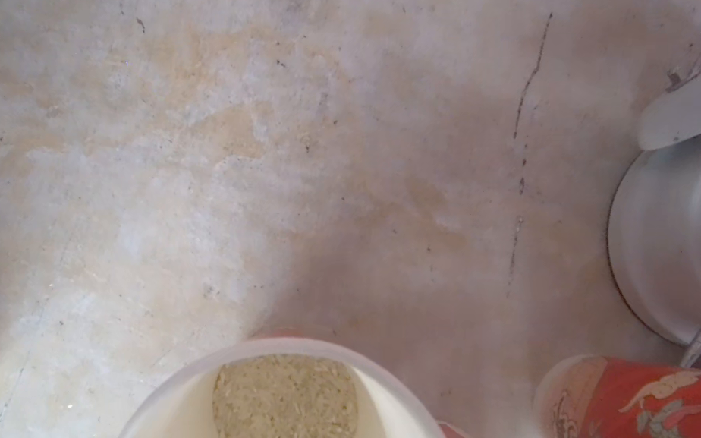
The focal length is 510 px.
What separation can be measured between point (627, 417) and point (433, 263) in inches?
4.42

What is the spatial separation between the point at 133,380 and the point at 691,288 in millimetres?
283

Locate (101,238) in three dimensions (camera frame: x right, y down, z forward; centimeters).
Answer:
(-14.2, 1.0, 27.0)

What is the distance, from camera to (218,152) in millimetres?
284

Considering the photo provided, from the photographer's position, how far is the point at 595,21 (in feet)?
1.050

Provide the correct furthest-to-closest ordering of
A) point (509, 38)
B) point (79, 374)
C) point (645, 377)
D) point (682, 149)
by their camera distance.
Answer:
point (509, 38) → point (682, 149) → point (79, 374) → point (645, 377)

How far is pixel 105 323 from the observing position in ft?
0.871

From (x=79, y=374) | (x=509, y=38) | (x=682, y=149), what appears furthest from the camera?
(x=509, y=38)

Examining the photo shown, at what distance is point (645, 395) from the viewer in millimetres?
219

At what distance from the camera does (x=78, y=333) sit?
0.263 metres

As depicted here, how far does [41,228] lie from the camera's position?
0.266 metres

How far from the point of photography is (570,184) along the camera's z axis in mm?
309

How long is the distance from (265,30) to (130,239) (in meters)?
0.133

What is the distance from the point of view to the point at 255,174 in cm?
28.6

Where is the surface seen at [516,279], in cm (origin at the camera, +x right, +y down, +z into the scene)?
(8.8, 3.3, 30.0)

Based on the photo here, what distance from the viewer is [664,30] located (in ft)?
1.064

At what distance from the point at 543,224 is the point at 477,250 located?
3.8 cm

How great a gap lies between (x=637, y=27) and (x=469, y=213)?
0.425ft

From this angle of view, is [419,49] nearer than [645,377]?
No

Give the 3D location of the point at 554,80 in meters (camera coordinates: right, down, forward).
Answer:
(0.107, -0.068, 0.314)

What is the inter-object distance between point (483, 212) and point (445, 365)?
3.20 inches

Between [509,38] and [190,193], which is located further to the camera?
[509,38]

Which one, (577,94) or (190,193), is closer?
(190,193)
